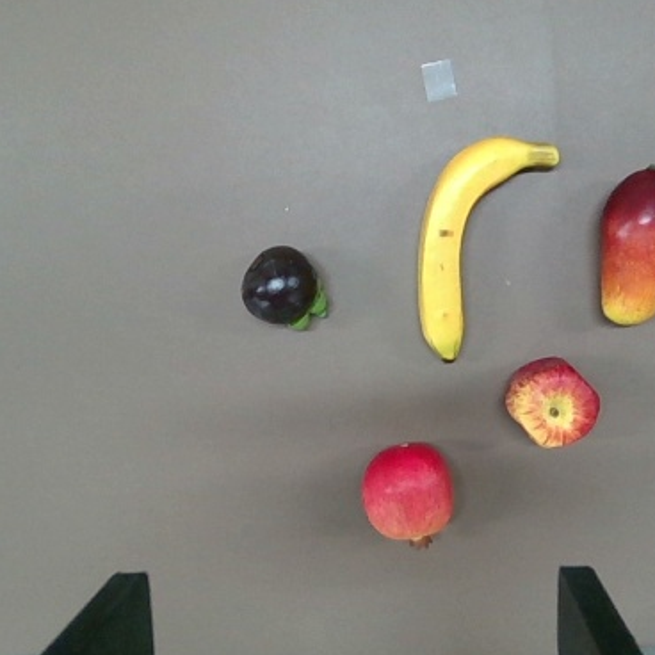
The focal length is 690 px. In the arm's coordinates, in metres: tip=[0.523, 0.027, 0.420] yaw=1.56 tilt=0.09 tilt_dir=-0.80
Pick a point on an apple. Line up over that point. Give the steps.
Apple: at (549, 397)
Where the gripper would land: (420, 328)
Gap right in the image ≈ 0.100 m
Gap up in the image ≈ -0.050 m
Image right, in the arm's axes = (cos(yaw), sin(yaw)) = (cos(1.56), sin(1.56)) = (0.011, 1.000)
Image up, in the arm's axes = (-sin(yaw), cos(yaw)) = (-1.000, 0.011)
Move = gap right × image right + gap up × image up = 0.100 × (0.011, 1.000) + (-0.050) × (-1.000, 0.011) = (0.051, 0.099) m
New position = tip + move = (0.523, 0.027) + (0.051, 0.099) = (0.574, 0.126) m
Distance to move = √(0.051² + 0.099²) = 0.111 m
Lined up to begin with (within 0.02 m)? 0.111 ≥ 0.02, so no
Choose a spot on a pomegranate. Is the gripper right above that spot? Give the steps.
Pomegranate: at (406, 485)
Where the gripper would land: (420, 328)
Gap right in the image ≈ -0.010 m
Gap up in the image ≈ -0.118 m
Image right, in the arm's axes = (cos(yaw), sin(yaw)) = (cos(1.56), sin(1.56)) = (0.011, 1.000)
Image up, in the arm's axes = (-sin(yaw), cos(yaw)) = (-1.000, 0.011)
Move = gap right × image right + gap up × image up = -0.010 × (0.011, 1.000) + (-0.118) × (-1.000, 0.011) = (0.118, -0.011) m
New position = tip + move = (0.523, 0.027) + (0.118, -0.011) = (0.641, 0.016) m
Distance to move = √(0.118² + (-0.011)²) = 0.119 m
Lined up (within 0.02 m)? 0.119 ≥ 0.02, so no
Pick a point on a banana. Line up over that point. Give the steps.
Banana: at (486, 164)
Where the gripper would land: (420, 328)
Gap right in the image ≈ 0.054 m
Gap up in the image ≈ 0.128 m
Image right, in the arm's axes = (cos(yaw), sin(yaw)) = (cos(1.56), sin(1.56)) = (0.011, 1.000)
Image up, in the arm's axes = (-sin(yaw), cos(yaw)) = (-1.000, 0.011)
Move = gap right × image right + gap up × image up = 0.054 × (0.011, 1.000) + 0.128 × (-1.000, 0.011) = (-0.127, 0.055) m
New position = tip + move = (0.523, 0.027) + (-0.127, 0.055) = (0.396, 0.082) m
Distance to move = √((-0.127)² + 0.055²) = 0.138 m
Lined up to begin with (within 0.02 m)? 0.138 ≥ 0.02, so no
